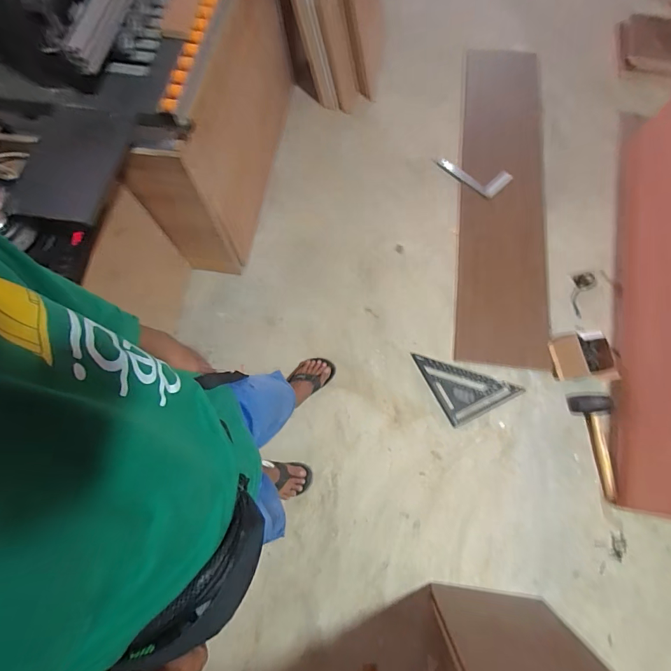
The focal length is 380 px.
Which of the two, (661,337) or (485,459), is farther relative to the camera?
(661,337)

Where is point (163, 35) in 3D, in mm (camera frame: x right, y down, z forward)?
(-423, -736, 942)

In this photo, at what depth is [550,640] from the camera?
949 millimetres

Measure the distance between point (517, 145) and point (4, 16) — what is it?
1676 millimetres

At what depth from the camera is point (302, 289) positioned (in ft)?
5.15

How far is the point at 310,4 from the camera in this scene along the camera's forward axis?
137.0cm

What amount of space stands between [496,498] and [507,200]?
1224mm

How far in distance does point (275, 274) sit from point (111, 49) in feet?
2.82

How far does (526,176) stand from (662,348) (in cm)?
96.6

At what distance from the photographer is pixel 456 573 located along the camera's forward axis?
4.045 feet

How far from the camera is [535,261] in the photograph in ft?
5.24

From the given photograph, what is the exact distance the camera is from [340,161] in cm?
175.7

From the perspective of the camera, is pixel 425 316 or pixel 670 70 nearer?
pixel 425 316

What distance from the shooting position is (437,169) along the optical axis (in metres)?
1.75

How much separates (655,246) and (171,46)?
2.08 m

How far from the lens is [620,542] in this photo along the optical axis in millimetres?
1262

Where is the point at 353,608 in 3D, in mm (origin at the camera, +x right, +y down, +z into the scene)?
(56, 874, 1225)

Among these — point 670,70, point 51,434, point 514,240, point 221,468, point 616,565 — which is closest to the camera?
point 51,434

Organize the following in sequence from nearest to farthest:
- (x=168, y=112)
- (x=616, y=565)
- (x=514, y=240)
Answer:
1. (x=168, y=112)
2. (x=616, y=565)
3. (x=514, y=240)

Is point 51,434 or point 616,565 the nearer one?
point 51,434

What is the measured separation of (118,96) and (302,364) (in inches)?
36.43

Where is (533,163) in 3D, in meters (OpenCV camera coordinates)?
(0.832, -0.725, 1.614)

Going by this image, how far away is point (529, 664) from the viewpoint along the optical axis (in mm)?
880
